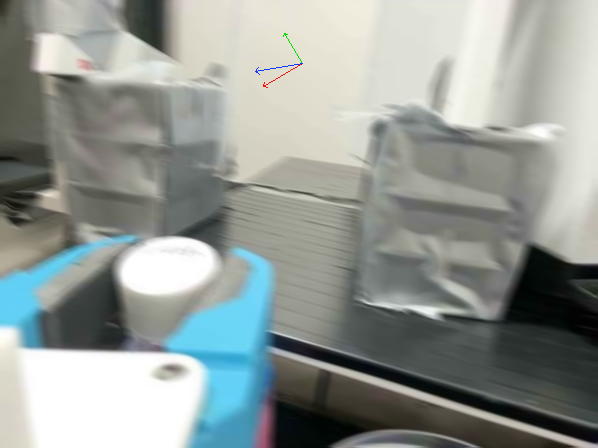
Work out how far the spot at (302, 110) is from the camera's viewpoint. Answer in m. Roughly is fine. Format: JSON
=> {"value_m": 1.17}
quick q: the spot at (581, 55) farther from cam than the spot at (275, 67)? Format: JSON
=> {"value": false}
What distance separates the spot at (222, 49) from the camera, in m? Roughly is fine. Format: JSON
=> {"value_m": 1.21}
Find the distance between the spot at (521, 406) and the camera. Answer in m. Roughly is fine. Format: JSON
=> {"value_m": 0.18}
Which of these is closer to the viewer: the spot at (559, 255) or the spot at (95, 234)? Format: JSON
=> {"value": "spot at (559, 255)"}
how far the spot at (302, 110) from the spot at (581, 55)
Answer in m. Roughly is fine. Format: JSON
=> {"value_m": 0.97}
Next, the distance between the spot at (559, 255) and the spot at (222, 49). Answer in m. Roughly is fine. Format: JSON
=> {"value_m": 1.17}
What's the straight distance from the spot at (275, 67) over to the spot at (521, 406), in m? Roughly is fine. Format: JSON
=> {"value_m": 1.11}
